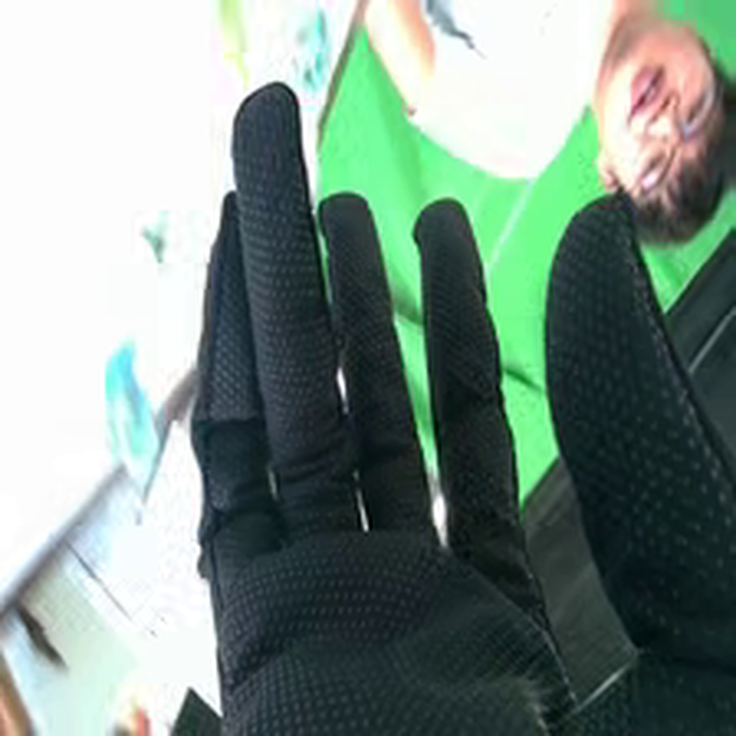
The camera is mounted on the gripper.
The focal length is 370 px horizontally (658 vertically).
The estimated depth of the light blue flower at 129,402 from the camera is 0.20 metres.
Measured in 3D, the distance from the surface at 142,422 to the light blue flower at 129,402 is 0.01 metres.
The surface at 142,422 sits 0.21 metres from the camera.
